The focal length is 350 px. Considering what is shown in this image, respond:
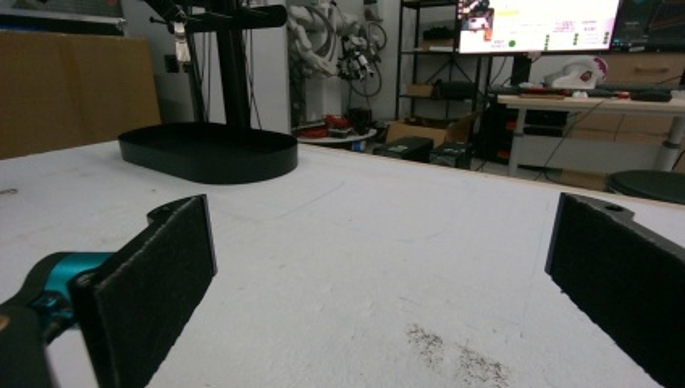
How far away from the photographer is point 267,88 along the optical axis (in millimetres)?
2326

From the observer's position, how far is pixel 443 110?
10.424ft

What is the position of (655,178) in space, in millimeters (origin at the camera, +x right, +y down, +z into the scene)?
(878, -41, 977)

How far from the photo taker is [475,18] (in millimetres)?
1519

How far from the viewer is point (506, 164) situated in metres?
2.69

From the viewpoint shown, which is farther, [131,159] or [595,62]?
[595,62]

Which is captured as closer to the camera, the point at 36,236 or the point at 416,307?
the point at 416,307

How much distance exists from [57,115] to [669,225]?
2.09 m

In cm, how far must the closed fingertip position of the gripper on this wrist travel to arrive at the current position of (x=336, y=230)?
18.2

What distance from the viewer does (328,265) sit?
24.2 centimetres

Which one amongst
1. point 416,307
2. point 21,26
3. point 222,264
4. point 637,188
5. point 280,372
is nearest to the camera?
point 280,372

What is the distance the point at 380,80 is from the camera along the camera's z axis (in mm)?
3428

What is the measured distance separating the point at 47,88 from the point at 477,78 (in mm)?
2689

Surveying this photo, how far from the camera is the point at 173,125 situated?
0.60 m

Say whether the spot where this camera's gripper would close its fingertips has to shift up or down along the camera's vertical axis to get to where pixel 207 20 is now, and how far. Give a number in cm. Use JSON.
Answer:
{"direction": "up", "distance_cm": 24.5}

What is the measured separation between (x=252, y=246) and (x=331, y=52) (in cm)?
296.6

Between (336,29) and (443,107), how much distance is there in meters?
1.16

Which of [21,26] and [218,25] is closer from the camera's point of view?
[218,25]

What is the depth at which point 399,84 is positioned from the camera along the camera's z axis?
11.028 ft

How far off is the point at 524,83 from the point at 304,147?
4.598 ft

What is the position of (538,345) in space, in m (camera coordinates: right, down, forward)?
(0.098, 0.076, 0.174)

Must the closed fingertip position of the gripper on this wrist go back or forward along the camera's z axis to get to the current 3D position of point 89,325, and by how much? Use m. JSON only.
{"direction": "back", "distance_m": 0.062}

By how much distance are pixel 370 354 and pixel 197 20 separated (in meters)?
0.50

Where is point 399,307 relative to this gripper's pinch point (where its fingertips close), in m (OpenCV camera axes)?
(0.024, 0.059, 0.088)

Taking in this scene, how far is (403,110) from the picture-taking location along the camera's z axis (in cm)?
344.4

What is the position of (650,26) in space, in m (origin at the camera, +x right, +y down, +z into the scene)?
(1.177, -0.637, 1.336)

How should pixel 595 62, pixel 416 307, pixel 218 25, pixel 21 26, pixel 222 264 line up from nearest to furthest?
pixel 416 307, pixel 222 264, pixel 218 25, pixel 595 62, pixel 21 26
